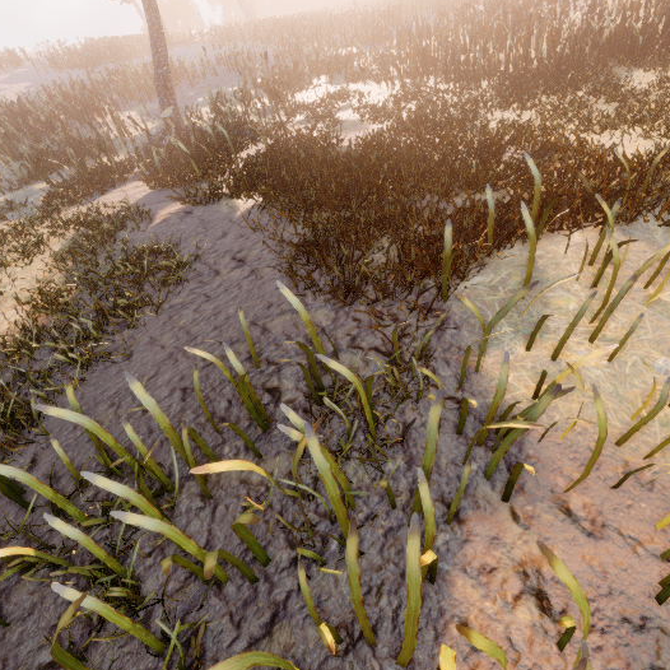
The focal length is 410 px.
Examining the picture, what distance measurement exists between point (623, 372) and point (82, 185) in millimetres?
14068

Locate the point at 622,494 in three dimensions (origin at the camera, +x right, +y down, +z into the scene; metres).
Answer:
(2.21, 1.23, 3.03)

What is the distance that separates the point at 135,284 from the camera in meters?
6.71

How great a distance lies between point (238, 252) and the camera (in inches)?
281

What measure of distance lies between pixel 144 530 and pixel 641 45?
682 inches

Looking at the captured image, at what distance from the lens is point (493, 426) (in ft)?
8.60

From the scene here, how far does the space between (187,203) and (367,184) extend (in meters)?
4.14

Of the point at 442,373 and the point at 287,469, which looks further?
the point at 442,373

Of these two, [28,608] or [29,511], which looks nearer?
[28,608]

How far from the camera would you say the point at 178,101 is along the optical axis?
64.3 ft

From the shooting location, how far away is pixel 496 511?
9.56 feet

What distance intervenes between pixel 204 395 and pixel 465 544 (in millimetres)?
2939

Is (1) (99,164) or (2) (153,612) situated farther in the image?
(1) (99,164)

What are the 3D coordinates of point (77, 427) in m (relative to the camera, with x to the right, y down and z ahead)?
(-2.77, 0.99, 4.54)

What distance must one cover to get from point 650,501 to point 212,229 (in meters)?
7.93

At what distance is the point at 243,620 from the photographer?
2.62 m

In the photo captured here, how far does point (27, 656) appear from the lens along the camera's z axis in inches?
110

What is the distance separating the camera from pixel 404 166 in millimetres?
7934

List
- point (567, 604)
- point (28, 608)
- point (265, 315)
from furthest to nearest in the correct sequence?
point (265, 315) > point (28, 608) > point (567, 604)

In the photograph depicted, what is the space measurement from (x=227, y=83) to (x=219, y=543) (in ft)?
75.6

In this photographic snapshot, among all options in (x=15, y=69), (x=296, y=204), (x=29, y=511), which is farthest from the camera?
(x=15, y=69)

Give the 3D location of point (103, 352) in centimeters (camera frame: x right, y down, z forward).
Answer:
(-301, 22, 550)

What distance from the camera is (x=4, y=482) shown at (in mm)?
3830
